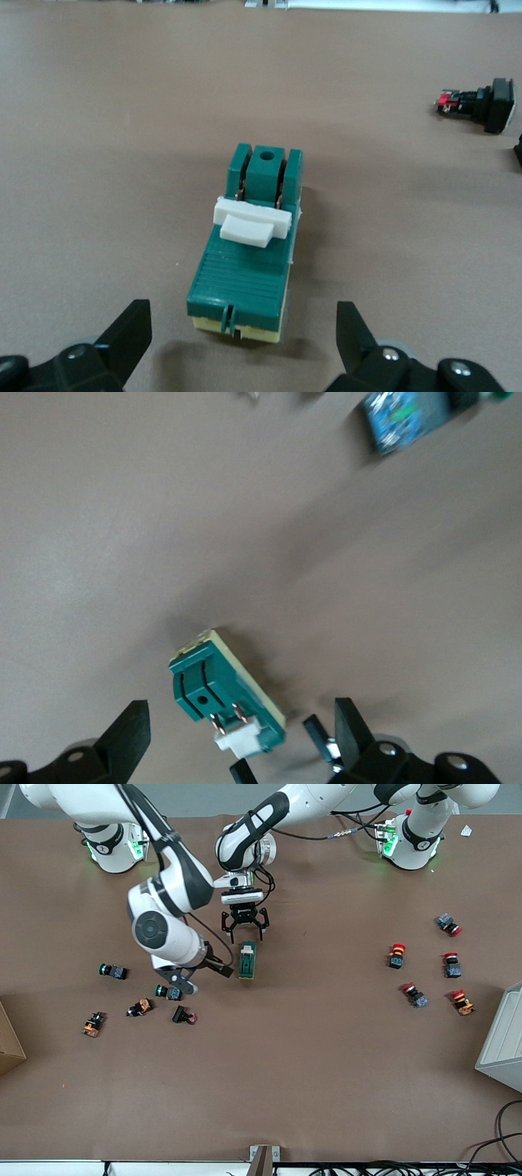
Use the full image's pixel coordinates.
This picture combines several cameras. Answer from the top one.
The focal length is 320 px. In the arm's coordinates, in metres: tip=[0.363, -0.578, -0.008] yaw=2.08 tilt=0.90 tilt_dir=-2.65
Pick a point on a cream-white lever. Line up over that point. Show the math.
Cream-white lever: pixel (250, 223)
Going straight down, the gripper lands at: (243, 318)
Offset right in the image ≈ 0.005 m
Offset up in the image ≈ 0.027 m
Image right, in the arm's axes = (cos(yaw), sin(yaw)) = (cos(2.08), sin(2.08)) = (-0.487, 0.873)
Image up, in the arm's axes = (-sin(yaw), cos(yaw)) = (-0.873, -0.487)
Move = offset right × image right + offset up × image up = 0.005 × (-0.487, 0.873) + 0.027 × (-0.873, -0.487) = (-0.026, -0.009) m
Target = tip + move = (0.363, -0.578) + (-0.026, -0.009) = (0.337, -0.587) m
Length of the move = √((-0.026)² + (-0.009)²) = 0.028 m
Already lined up (within 0.02 m)? 0.028 ≥ 0.02, so no
